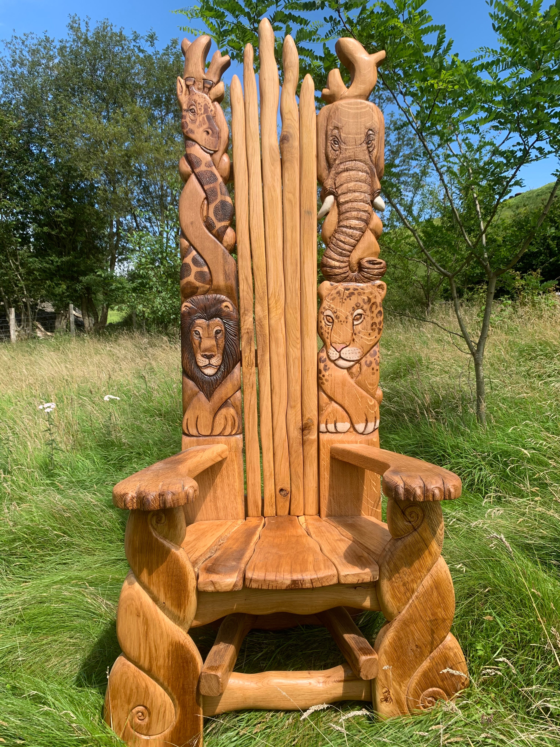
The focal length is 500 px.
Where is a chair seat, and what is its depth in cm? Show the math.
Position in the image: (285, 551)
Edges: (188, 554), (382, 548)
Apparent size = sqrt((382 - 188)^2 + (554 - 548)^2) = 194 px
Actual size ≈ 45.3 cm
Distance = focal length * actual size / apparent size = 500 * 45.3 / 194 = 116.8 cm
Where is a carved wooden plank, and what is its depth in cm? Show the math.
Position in the image: (273, 257)
Edges: (266, 18), (281, 515)
Apparent size = sqrt((281 - 266)^2 + (515 - 18)^2) = 497 px
Actual size ≈ 143.6 cm
Distance = focal length * actual size / apparent size = 500 * 143.6 / 497 = 144.5 cm
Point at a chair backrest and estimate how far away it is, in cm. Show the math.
Position in the image: (278, 285)
Edges: (267, 23), (282, 512)
Apparent size = sqrt((282 - 267)^2 + (512 - 23)^2) = 489 px
Actual size ≈ 140.3 cm
Distance = focal length * actual size / apparent size = 500 * 140.3 / 489 = 143.5 cm
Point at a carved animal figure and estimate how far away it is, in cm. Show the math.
Position in the image: (351, 169)
Edges: (351, 39), (351, 281)
Apparent size = 281 - 39 = 242 px
Actual size ≈ 68.1 cm
Distance = focal length * actual size / apparent size = 500 * 68.1 / 242 = 140.7 cm
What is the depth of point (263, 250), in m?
1.455
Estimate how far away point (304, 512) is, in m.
1.464
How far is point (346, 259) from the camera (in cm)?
142.2
